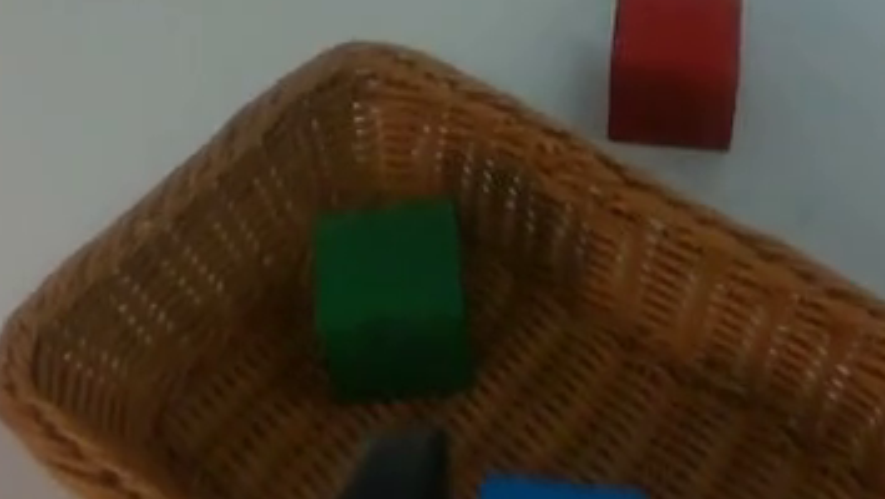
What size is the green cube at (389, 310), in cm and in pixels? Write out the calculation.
Real span ≈ 6.6 cm
Opposite edges: (379, 208), (399, 399)
Span in the image = √((399 − 379)² + (399 − 208)²) = 192 px
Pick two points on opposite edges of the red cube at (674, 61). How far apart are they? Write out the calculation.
Real span ≈ 4.8 cm
Opposite edges: (611, 57), (738, 66)
Span in the image = √((738 − 611)² + (66 − 57)²) = 127 px
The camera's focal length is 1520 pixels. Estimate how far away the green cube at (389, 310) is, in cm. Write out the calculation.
Distance = focal length × real span / span in the image = 1520 × 6.6 / 192 = 52.2 cm
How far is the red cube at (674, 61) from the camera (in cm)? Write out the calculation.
Distance = focal length × real span / span in the image = 1520 × 4.8 / 127 = 57.4 cm
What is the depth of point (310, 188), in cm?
57.4
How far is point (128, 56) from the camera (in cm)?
66.4
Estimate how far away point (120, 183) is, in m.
0.615
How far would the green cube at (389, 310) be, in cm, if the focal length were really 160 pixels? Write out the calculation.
Distance = focal length × real span / span in the image = 160 × 6.6 / 192 = 5.5 cm
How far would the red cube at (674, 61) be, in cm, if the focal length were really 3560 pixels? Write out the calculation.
Distance = focal length × real span / span in the image = 3560 × 4.8 / 127 = 134.6 cm
